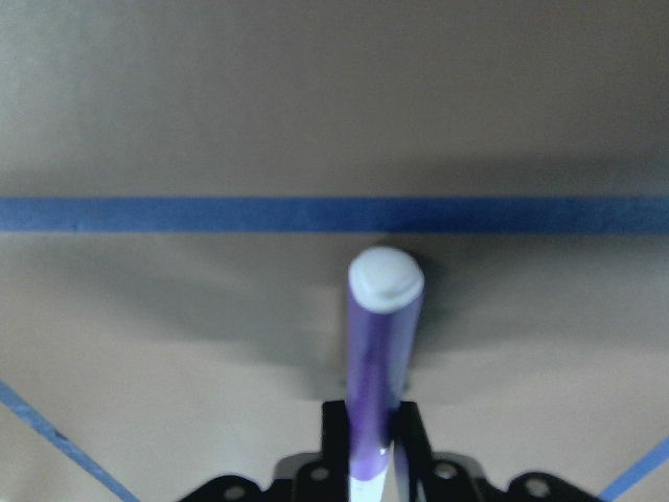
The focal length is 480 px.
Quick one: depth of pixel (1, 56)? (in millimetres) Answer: I'd say 77 mm.
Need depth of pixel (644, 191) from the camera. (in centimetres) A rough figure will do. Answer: 9 cm.
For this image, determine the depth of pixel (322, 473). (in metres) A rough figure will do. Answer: Depth: 0.11 m.
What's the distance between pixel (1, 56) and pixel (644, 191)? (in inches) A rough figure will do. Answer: The distance is about 5 in.
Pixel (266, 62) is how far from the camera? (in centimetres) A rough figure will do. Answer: It's 8 cm away.
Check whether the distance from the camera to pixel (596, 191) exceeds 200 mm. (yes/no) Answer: no
